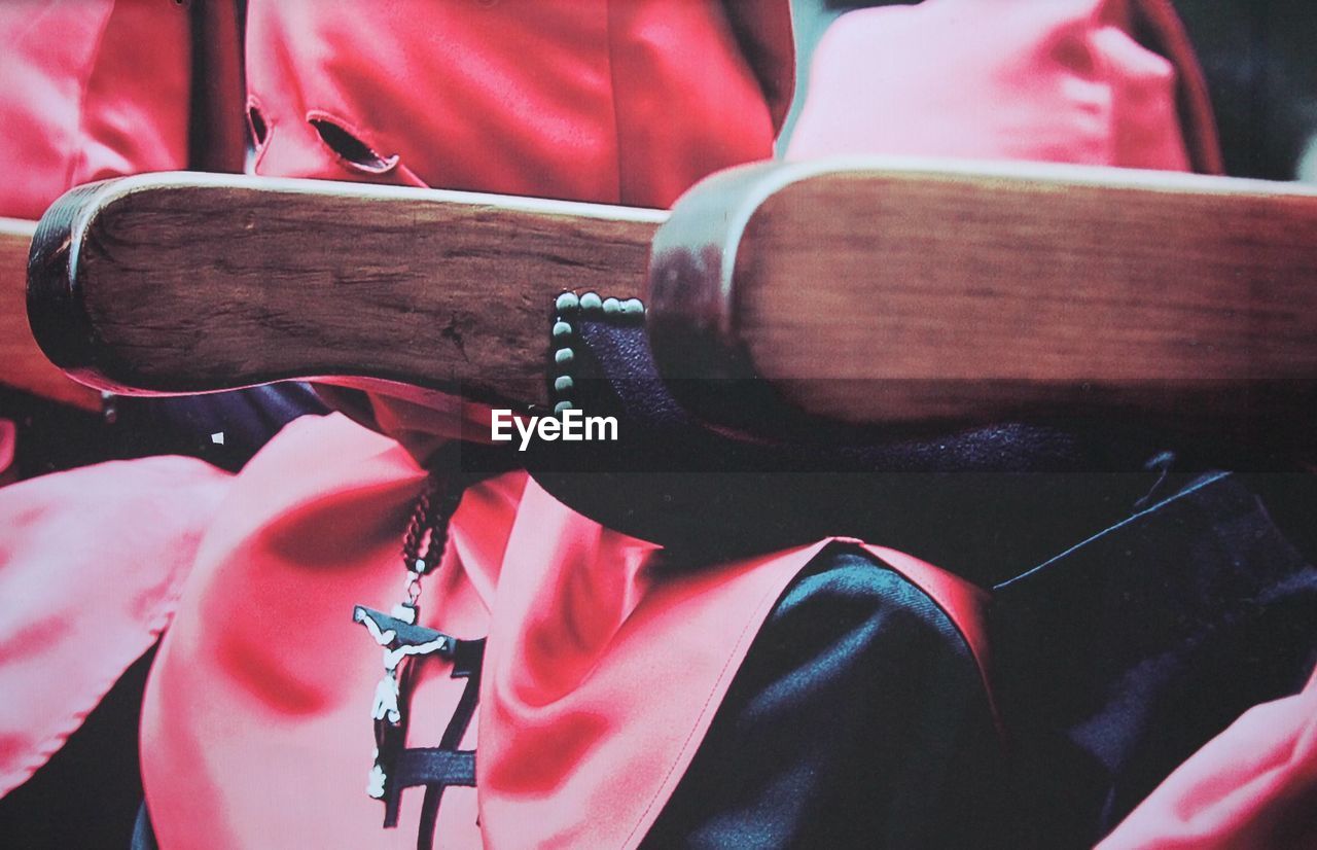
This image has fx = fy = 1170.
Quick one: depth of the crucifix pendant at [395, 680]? 492 mm
